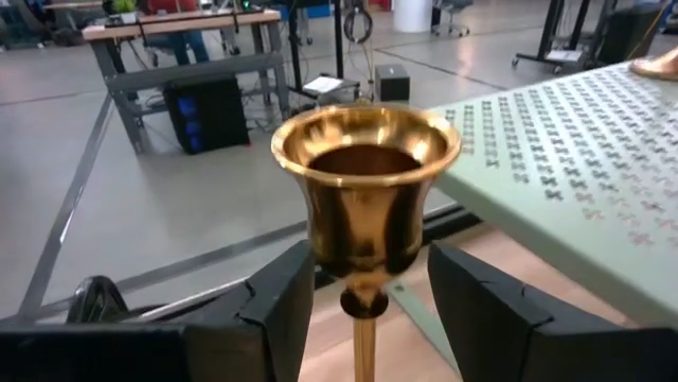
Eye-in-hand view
Along the camera's viewing axis, the surface at (19,124) is 3.1 m out.
Between the surface at (567,98) and the surface at (58,84), the nearer to the camera turns out to be the surface at (567,98).
distance from the surface at (529,68) to the surface at (89,253) is roughly 4.3 m
The real-world distance between the surface at (19,124) and the surface at (132,82) is approximately 1.8 m.
Weighing the surface at (529,68) against the surface at (440,356) for camera distance, the nearer is the surface at (440,356).
distance from the surface at (440,356) to the surface at (567,98) is roughly 0.2 m
The scene depth at the surface at (132,82) is 2.2 m.
The estimated depth of the surface at (89,253) from the camera is 1.6 m.
